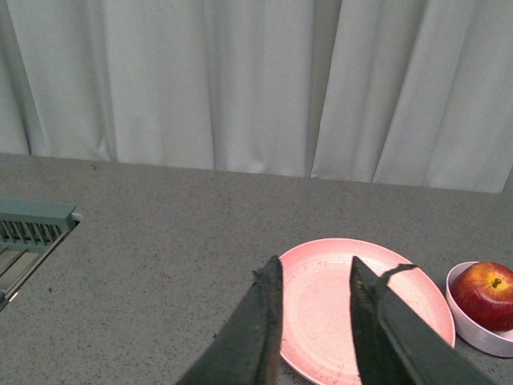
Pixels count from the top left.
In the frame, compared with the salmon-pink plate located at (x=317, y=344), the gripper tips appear higher.
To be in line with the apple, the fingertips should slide 22.8 cm right.
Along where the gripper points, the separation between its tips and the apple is 20.7 cm.
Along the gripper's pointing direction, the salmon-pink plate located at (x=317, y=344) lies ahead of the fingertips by 18.0 cm.
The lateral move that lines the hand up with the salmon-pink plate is 3.4 cm right.
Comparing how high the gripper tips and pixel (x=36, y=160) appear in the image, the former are lower.
